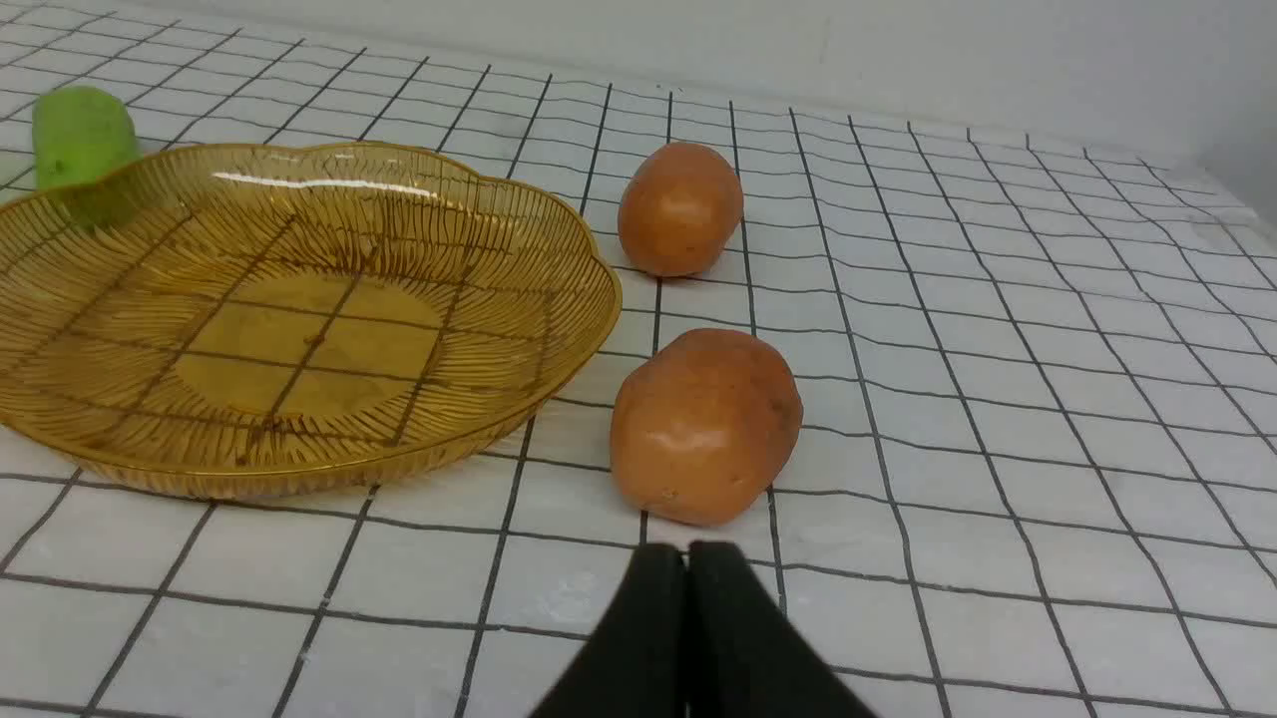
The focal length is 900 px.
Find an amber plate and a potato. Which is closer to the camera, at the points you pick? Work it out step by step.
Amber plate: pixel (299, 317), depth ≈ 40.1 cm
Potato: pixel (706, 417), depth ≈ 29.8 cm
Compare the depths: 29.8 < 40.1
Answer: potato
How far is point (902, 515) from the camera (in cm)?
34.6
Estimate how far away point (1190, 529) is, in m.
0.360
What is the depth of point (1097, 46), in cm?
69.3
